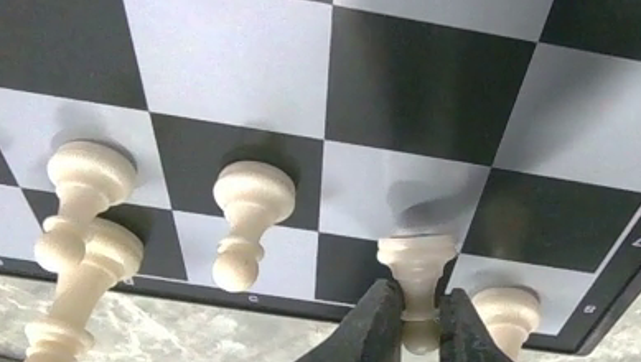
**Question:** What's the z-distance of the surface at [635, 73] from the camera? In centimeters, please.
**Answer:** About 10.7 centimeters.

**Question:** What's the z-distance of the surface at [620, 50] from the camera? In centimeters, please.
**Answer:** About 10.4 centimeters.

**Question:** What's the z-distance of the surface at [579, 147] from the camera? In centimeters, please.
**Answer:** About 12.3 centimeters.

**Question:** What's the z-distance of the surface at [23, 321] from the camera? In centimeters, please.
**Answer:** About 26.7 centimeters.

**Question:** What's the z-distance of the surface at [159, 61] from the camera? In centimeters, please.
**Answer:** About 12.5 centimeters.

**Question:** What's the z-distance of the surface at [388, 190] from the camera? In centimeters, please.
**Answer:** About 14.2 centimeters.

